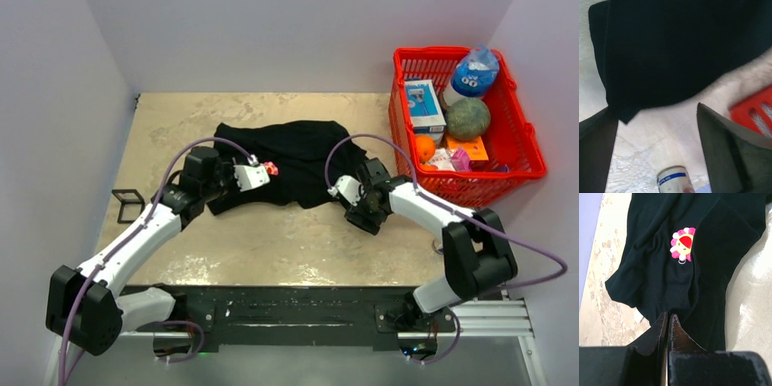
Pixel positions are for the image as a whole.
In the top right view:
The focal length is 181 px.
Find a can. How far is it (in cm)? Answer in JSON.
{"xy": [674, 181], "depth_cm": 26.8}
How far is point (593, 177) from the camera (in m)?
0.090
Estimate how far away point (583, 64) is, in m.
0.138
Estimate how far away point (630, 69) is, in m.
0.144
